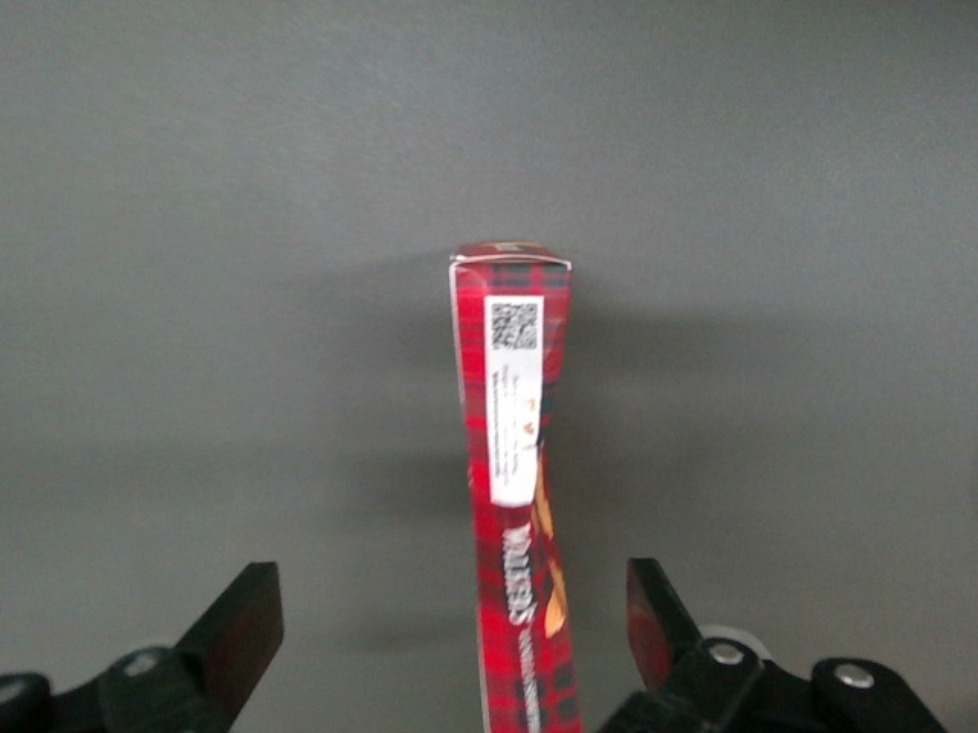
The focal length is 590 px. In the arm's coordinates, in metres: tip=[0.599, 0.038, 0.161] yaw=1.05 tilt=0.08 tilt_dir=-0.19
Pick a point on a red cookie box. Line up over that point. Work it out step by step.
Red cookie box: at (518, 504)
Spot straight below the gripper: (460, 404)
Gap right in the picture ≈ 0.022 m
Gap up in the picture ≈ -0.004 m
Picture right, in the arm's axes = (cos(yaw), sin(yaw)) = (cos(1.05), sin(1.05)) = (0.498, 0.867)
Picture up, in the arm's axes = (-sin(yaw), cos(yaw)) = (-0.867, 0.498)
Move = gap right * picture right + gap up * picture up = 0.022 * (0.498, 0.867) + (-0.004) * (-0.867, 0.498) = (0.014, 0.017) m
Target = tip + move = (0.599, 0.038) + (0.014, 0.017) = (0.613, 0.055) m
Distance to move = sqrt(0.014^2 + 0.017^2) = 0.022 m
Lined up before the move (within 0.02 m)? 0.022 >= 0.02, so no
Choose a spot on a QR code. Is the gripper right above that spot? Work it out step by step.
QR code: at (514, 326)
Spot straight below the gripper: (460, 404)
Gap right in the picture ≈ 0.021 m
Gap up in the picture ≈ 0.059 m
Picture right, in the arm's axes = (cos(yaw), sin(yaw)) = (cos(1.05), sin(1.05)) = (0.498, 0.867)
Picture up, in the arm's axes = (-sin(yaw), cos(yaw)) = (-0.867, 0.498)
Move = gap right * picture right + gap up * picture up = 0.021 * (0.498, 0.867) + 0.059 * (-0.867, 0.498) = (-0.041, 0.048) m
Target = tip + move = (0.599, 0.038) + (-0.041, 0.048) = (0.558, 0.086) m
Distance to move = sqrt((-0.041)^2 + 0.048^2) = 0.063 m
Lined up (within 0.02 m)? 0.063 >= 0.02, so no
